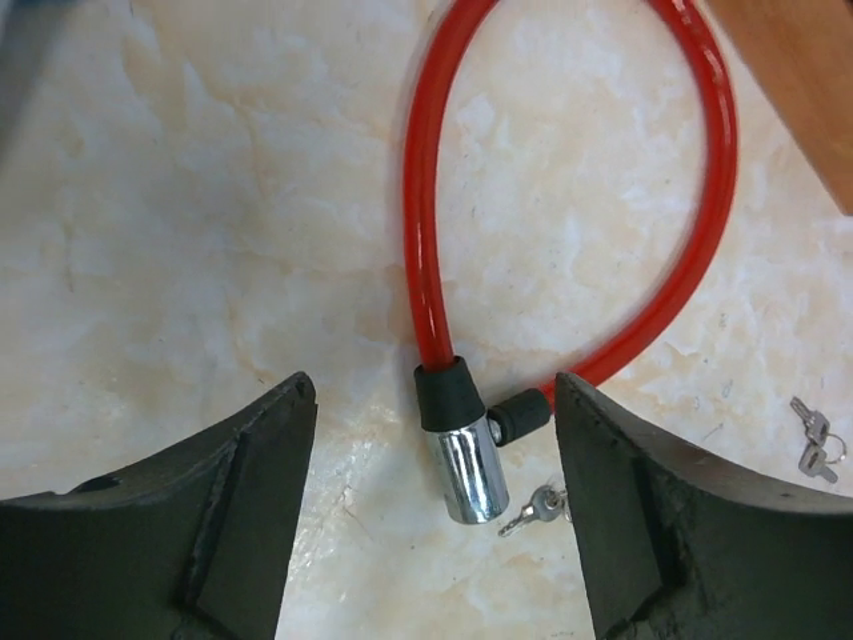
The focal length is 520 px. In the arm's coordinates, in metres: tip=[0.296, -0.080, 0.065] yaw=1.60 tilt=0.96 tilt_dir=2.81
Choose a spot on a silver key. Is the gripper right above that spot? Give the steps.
Silver key: at (816, 423)
Where the gripper would land: (378, 373)
Gap right in the image ≈ 0.283 m
Gap up in the image ≈ -0.043 m
Image right, in the arm's axes = (cos(yaw), sin(yaw)) = (cos(1.60), sin(1.60)) = (-0.029, 1.000)
Image up, in the arm's axes = (-sin(yaw), cos(yaw)) = (-1.000, -0.029)
Move = gap right × image right + gap up × image up = 0.283 × (-0.029, 1.000) + (-0.043) × (-1.000, -0.029) = (0.035, 0.284) m
Target = tip + move = (0.296, -0.080) + (0.035, 0.284) = (0.331, 0.204) m
Distance to move = √(0.035² + 0.284²) = 0.286 m
Lined up (within 0.02 m)? 0.286 ≥ 0.02, so no
